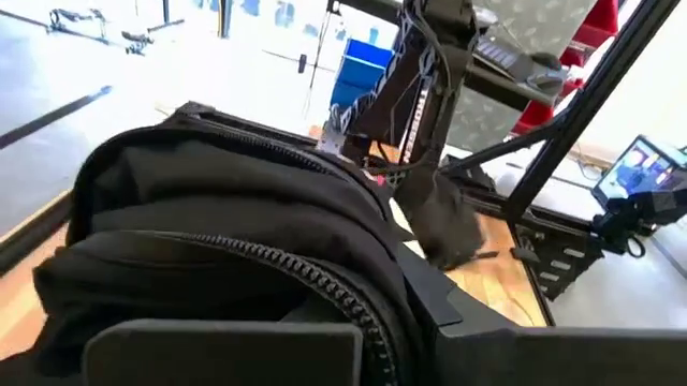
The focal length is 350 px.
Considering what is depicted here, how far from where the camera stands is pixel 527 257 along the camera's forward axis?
66.3 cm

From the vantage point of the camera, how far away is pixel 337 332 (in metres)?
0.035

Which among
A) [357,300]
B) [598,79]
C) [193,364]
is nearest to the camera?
[193,364]

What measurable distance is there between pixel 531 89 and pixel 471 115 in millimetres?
1574

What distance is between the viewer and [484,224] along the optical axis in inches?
29.03

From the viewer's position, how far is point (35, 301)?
0.397 metres

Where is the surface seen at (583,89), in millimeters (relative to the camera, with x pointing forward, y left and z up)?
(636, -438, 198)

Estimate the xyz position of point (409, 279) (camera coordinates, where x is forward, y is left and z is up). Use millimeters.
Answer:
(76, -14, -18)

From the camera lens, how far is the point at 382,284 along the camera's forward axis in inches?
2.89

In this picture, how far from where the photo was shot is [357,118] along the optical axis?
661mm

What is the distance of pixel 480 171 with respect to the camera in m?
0.849

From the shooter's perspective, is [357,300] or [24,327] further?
[24,327]

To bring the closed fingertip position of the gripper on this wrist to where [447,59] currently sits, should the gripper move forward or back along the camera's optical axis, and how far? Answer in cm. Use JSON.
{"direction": "forward", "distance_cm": 31.8}

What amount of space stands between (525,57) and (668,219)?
74.7 cm

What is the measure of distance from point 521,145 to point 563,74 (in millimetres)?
645

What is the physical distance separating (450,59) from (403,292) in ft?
1.373

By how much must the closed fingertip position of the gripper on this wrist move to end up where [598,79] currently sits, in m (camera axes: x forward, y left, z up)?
(0.503, -0.439, 0.227)

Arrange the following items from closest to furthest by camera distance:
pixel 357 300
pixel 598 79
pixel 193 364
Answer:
pixel 193 364
pixel 357 300
pixel 598 79

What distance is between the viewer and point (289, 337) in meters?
0.035

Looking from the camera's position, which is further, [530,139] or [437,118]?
[530,139]

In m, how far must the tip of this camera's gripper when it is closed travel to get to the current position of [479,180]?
0.784

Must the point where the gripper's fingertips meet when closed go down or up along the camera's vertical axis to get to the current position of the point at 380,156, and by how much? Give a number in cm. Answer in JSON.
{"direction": "up", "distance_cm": 9.8}

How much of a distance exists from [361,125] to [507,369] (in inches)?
24.82

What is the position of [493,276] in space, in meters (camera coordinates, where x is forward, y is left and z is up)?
(0.610, -0.259, -0.140)

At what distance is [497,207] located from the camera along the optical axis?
0.775 metres

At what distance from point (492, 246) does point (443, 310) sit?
680 millimetres
